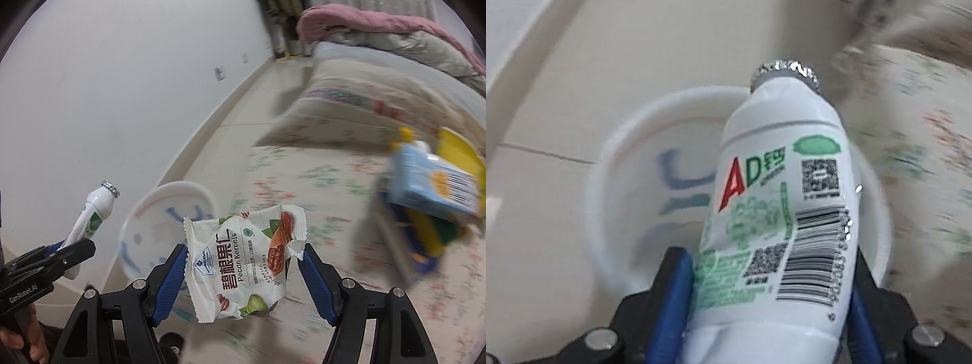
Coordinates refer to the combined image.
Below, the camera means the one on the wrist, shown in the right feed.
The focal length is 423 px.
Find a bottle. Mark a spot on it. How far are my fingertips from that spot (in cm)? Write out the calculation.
Where the fingertips would meet: pixel (761, 263), depth ≈ 13.1 cm
Bottle: pixel (773, 264), depth ≈ 9.6 cm
Ahead = object depth - fingertip depth = 9.6 - 13.1 = -3.5 cm
Right of the fingertips ≈ 0.3 cm
Down from the fingertips ≈ -0.9 cm
Straight-line distance = √(ahead² + right² + down²) = √((-3.5)² + 0.3² + (-0.9)²) = 3.6 cm
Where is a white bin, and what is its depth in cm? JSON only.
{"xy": [615, 168], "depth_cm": 25.1}
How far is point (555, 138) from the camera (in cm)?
59.7
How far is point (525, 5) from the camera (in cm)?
57.6
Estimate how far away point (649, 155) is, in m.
0.296
